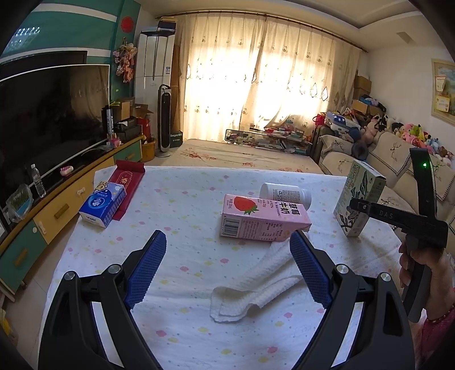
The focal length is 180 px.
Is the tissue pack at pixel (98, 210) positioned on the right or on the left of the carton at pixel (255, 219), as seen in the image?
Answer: left
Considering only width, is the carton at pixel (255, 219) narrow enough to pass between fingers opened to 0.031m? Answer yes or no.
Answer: no
